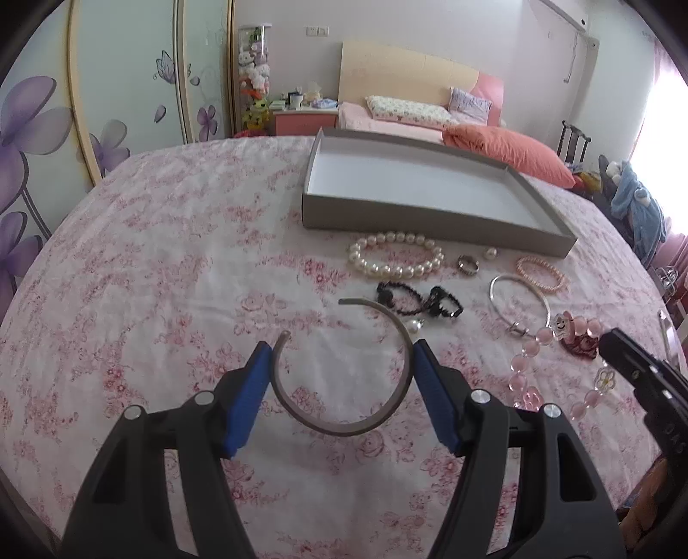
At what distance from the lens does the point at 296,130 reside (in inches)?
67.14

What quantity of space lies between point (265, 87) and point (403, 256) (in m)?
2.084

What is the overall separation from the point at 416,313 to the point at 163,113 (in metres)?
1.444

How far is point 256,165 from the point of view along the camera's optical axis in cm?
31.8

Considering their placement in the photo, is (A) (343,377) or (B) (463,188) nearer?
(A) (343,377)

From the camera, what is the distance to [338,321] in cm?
17.2

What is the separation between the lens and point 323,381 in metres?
0.144

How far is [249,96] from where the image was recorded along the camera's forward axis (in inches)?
62.24

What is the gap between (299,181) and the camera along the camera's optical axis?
0.291m

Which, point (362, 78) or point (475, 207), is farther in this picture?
point (362, 78)

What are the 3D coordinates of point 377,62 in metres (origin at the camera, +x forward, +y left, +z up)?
(1.533, -0.270, 1.706)

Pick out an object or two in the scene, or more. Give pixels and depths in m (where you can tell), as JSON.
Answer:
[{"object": "grey tray", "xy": [430, 222], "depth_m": 0.222}, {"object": "floral cloth", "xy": [172, 301], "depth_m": 0.166}, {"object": "grey open bangle", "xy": [344, 366]}]

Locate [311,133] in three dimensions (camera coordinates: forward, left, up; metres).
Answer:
(1.741, 0.229, 1.088)

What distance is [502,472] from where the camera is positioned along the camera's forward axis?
4.0 cm

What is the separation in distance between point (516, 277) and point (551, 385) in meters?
0.110

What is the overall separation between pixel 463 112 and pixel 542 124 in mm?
1205

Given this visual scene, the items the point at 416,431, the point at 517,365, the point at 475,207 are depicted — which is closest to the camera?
the point at 416,431

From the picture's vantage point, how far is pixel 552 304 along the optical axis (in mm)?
199
